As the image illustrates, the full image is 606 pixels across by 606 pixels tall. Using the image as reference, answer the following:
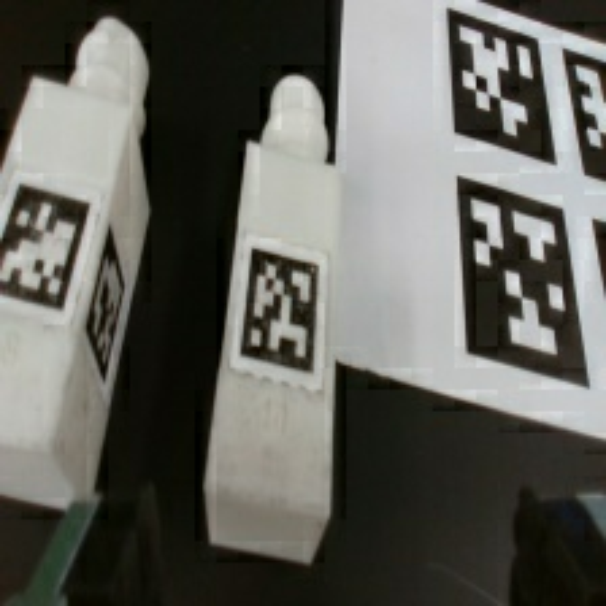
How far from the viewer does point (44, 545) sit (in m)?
0.120

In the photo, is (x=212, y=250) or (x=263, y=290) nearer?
(x=263, y=290)

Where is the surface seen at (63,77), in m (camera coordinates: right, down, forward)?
(-0.097, -0.050, 0.171)

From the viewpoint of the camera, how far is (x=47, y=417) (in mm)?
100

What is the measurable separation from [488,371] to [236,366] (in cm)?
9.6

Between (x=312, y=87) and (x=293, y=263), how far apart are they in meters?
0.050

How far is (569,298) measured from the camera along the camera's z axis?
17.2 centimetres

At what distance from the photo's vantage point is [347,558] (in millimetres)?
130

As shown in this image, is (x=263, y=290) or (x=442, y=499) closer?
(x=263, y=290)

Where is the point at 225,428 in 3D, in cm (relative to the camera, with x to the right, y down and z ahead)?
(-2.0, 1.8, 10.6)

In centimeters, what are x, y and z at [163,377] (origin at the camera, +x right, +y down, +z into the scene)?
(-4.6, 1.4, 13.9)

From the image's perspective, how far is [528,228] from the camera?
180 millimetres

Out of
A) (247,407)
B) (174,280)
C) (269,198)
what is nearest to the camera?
(247,407)

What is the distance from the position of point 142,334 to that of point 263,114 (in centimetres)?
7.2

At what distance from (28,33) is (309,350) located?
5.76 inches

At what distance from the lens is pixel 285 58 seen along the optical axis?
0.191 m

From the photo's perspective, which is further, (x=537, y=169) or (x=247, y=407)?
(x=537, y=169)

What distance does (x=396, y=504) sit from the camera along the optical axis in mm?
137

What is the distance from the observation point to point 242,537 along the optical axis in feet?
0.389

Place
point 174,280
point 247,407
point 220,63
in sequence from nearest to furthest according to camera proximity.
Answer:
point 247,407 → point 174,280 → point 220,63

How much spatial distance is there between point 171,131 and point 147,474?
0.078 meters

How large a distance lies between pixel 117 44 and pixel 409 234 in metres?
0.113

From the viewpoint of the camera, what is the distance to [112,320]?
0.129 m
